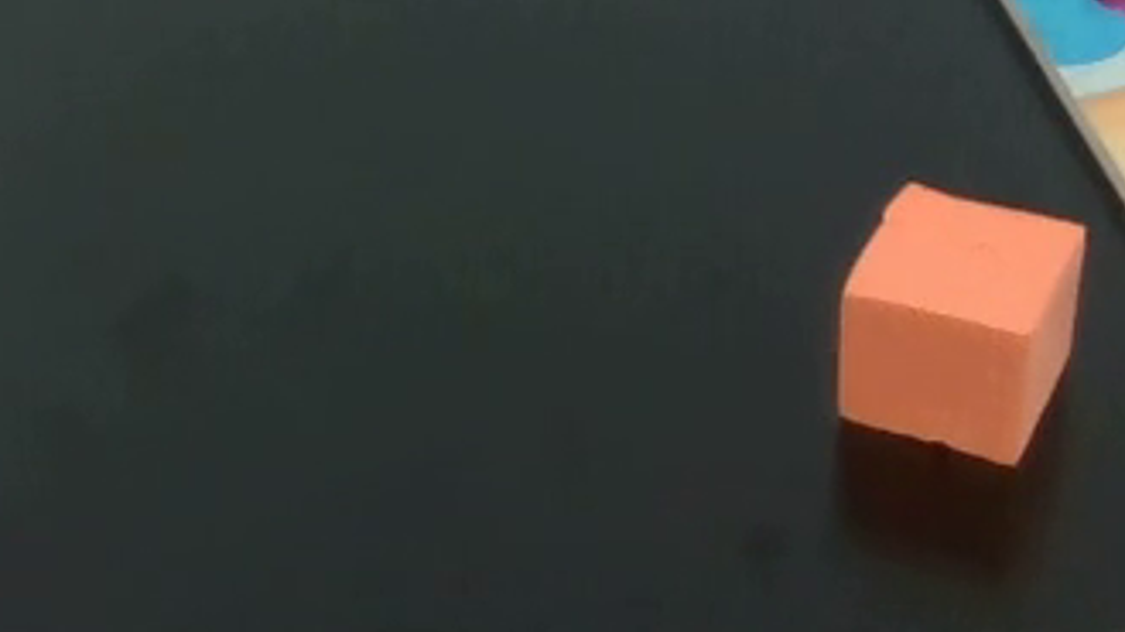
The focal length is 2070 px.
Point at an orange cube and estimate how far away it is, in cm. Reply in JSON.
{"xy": [959, 309], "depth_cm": 36.9}
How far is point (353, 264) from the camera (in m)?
0.45
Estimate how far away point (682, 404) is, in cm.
39.7
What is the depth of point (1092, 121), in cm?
44.4
